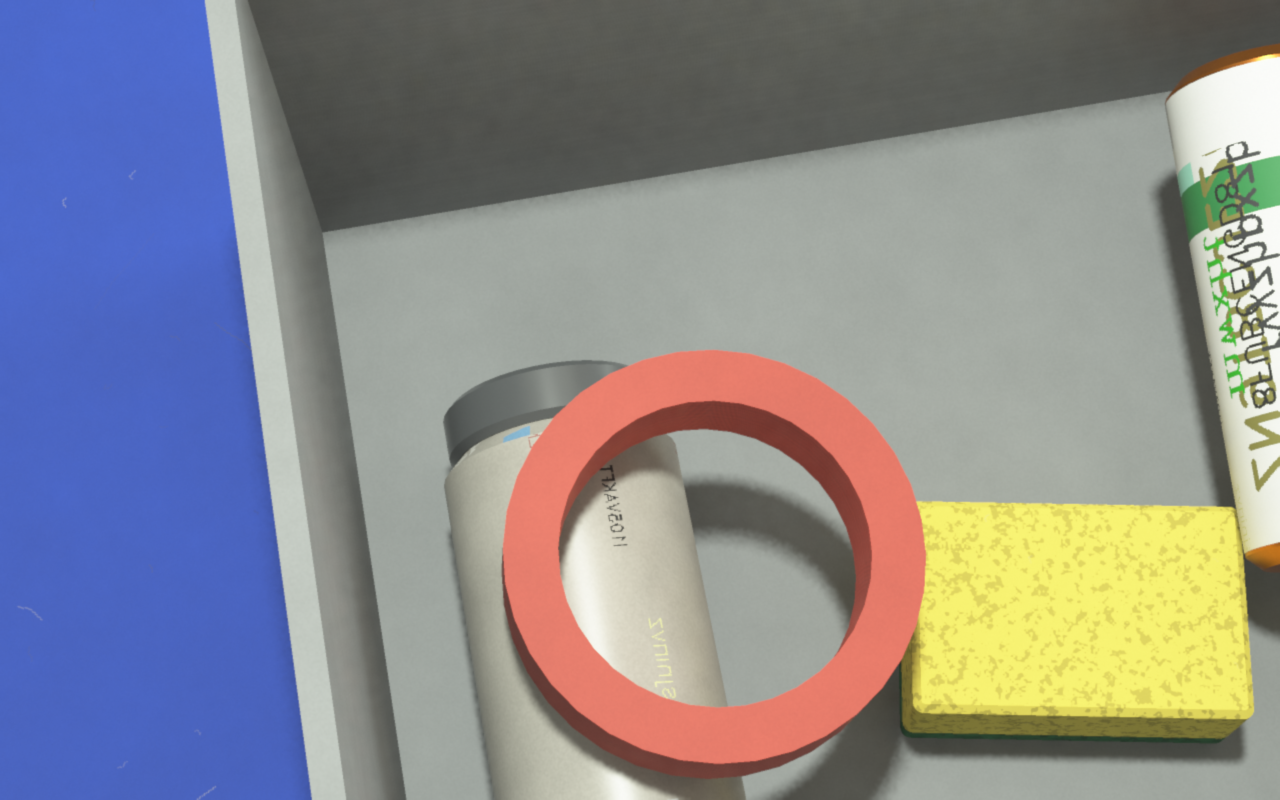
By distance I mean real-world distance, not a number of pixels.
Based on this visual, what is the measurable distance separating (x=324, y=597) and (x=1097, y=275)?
0.287 m

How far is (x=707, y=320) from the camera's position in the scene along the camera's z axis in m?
0.663

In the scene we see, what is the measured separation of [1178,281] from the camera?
66.7 cm

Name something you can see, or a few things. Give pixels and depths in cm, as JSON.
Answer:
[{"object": "jar", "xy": [604, 583], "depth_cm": 57.1}, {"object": "sponge", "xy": [1079, 624], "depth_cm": 59.7}]

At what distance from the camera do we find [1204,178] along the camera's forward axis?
602 mm

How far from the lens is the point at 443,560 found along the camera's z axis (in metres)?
0.639

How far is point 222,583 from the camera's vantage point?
0.639m

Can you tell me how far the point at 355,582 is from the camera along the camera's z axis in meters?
0.568

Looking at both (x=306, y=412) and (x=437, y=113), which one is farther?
(x=437, y=113)

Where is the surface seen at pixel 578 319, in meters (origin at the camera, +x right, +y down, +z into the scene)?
(-0.018, -0.023, 0.663)

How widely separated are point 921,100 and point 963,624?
16.0 cm

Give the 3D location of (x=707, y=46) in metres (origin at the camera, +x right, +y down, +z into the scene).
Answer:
(0.018, -0.094, 0.609)

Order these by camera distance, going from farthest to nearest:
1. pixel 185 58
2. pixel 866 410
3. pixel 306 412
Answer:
pixel 185 58
pixel 866 410
pixel 306 412

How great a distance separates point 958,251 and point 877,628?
0.163m

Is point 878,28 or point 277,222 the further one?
point 878,28

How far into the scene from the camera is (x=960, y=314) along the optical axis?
2.178ft

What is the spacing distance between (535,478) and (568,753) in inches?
2.69

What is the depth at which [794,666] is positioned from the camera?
62.8 centimetres
